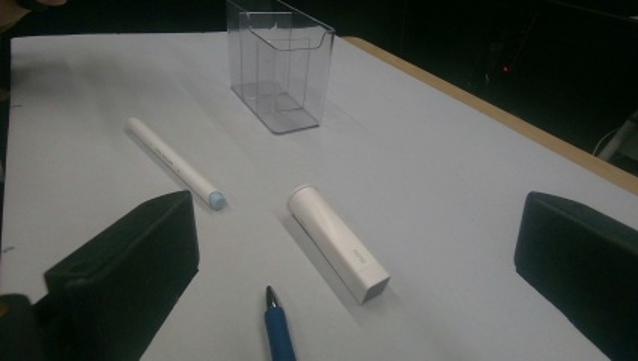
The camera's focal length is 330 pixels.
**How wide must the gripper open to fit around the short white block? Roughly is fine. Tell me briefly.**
About 23 mm across.

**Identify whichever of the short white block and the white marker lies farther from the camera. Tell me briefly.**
I'd go with the white marker.

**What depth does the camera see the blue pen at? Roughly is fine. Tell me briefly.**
Approximately 168 mm.

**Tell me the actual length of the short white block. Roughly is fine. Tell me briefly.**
My estimate is 89 mm.

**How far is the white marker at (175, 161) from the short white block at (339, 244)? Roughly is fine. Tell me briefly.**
It's about 152 mm.

